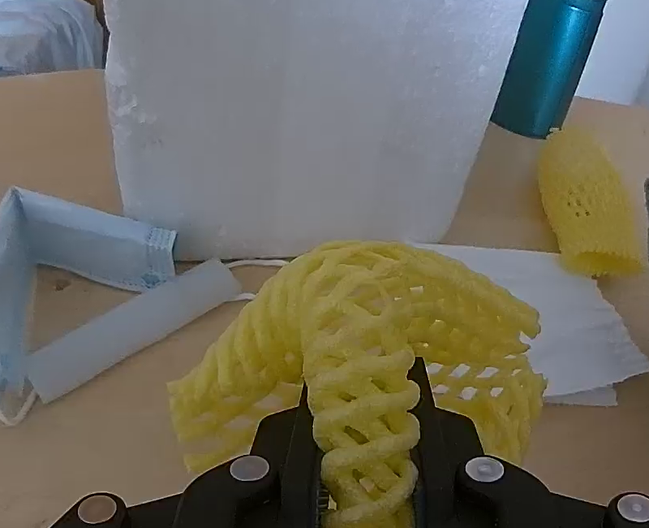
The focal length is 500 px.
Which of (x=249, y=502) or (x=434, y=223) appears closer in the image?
(x=249, y=502)

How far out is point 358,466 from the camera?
78 mm

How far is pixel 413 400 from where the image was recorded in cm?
8.6

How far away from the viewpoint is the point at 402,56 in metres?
0.188

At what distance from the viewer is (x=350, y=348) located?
0.282 feet

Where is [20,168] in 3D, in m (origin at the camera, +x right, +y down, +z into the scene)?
(-0.211, -0.063, 0.294)

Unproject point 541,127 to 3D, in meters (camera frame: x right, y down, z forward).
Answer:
(0.189, -0.118, 0.396)

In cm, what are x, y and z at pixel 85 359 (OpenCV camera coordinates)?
(-10.3, 4.1, 19.5)

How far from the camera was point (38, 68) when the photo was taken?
1.026 metres

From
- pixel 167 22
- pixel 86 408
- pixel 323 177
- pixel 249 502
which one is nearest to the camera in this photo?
pixel 249 502

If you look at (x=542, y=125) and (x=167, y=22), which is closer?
(x=167, y=22)

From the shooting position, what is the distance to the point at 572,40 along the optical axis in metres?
0.341

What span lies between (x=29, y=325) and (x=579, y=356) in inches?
10.71

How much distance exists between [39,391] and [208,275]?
9.5 centimetres

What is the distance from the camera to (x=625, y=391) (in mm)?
219

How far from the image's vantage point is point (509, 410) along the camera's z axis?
0.378 ft

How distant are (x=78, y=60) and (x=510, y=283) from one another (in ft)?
4.577

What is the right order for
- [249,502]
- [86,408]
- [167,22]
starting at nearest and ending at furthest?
[249,502] < [167,22] < [86,408]

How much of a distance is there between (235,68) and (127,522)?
0.161m

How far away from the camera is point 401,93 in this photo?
201mm

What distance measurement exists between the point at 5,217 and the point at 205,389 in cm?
15.2

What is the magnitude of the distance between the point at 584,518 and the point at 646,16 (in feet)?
6.632

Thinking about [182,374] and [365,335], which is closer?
[365,335]
